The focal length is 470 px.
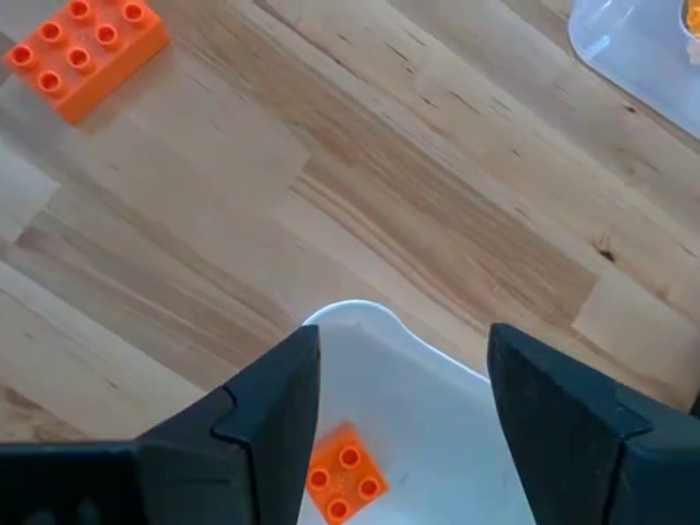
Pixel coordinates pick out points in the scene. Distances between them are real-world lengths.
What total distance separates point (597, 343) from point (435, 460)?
0.366 ft

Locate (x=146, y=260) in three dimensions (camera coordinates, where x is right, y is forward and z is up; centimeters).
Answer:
(-9.8, 23.0, 0.1)

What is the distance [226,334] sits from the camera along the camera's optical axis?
0.764 ft

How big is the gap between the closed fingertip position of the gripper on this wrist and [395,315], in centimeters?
13.6

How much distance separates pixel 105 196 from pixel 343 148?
0.390 feet

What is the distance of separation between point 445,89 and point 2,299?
244mm

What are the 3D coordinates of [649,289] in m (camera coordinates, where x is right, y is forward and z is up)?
(0.174, 0.267, -0.016)

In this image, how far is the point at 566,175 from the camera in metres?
0.27

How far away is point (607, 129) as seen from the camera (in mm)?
273

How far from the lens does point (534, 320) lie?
0.839 feet

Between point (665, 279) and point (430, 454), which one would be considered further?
point (665, 279)

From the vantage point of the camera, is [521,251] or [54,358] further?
[521,251]

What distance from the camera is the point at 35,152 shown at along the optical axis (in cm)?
22.7

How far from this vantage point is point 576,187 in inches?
10.51

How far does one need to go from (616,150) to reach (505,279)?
105 mm

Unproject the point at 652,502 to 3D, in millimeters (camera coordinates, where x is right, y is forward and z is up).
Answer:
(35, 52, -27)

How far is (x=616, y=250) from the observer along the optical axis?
0.27 meters

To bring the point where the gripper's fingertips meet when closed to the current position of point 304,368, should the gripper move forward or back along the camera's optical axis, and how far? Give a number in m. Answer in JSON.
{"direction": "back", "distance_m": 0.022}

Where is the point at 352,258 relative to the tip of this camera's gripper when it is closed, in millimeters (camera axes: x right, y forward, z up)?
(-13, 136, 21)

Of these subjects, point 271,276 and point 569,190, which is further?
point 569,190

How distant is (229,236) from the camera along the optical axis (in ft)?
0.78

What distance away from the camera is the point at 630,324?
263mm

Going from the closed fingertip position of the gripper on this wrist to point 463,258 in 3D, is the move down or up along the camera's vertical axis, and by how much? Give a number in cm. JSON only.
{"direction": "up", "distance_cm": 2.1}

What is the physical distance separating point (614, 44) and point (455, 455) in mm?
256

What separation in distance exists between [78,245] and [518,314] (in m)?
0.23
